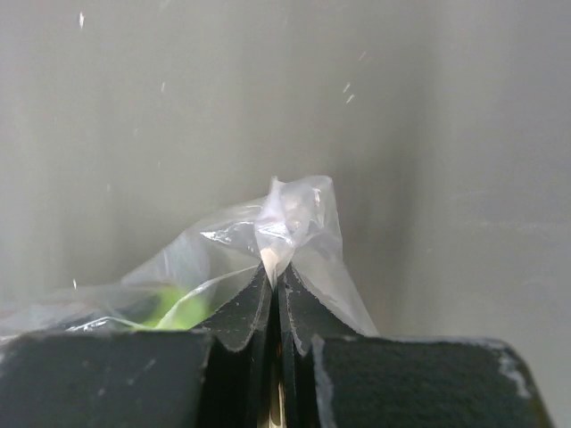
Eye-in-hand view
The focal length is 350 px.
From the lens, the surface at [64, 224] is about 25.9 centimeters away.
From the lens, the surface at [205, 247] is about 20.8 centimeters away.
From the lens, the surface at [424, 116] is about 14.7 centimeters away.
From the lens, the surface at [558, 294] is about 13.8 centimeters away.
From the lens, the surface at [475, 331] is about 15.3 centimeters away.
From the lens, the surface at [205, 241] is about 20.7 centimeters away.
